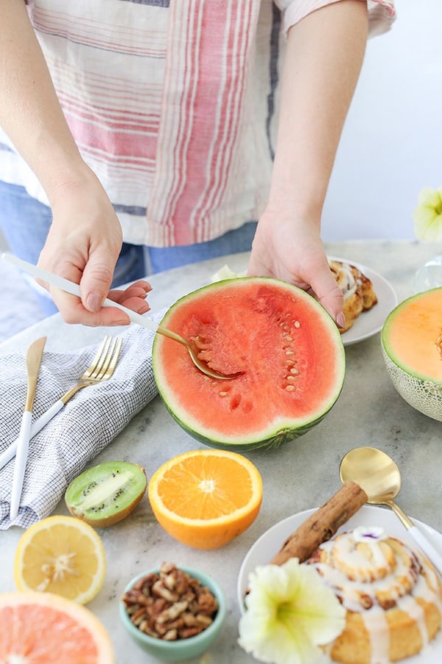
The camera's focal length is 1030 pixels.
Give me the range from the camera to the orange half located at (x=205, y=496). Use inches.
30.8 in
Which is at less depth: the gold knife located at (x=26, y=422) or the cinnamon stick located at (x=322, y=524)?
The cinnamon stick
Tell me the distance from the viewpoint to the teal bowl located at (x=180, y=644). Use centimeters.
68.4 cm
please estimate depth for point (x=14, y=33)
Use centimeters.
93.6 cm
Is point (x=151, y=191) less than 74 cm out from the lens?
No
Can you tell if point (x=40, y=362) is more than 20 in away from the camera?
Yes
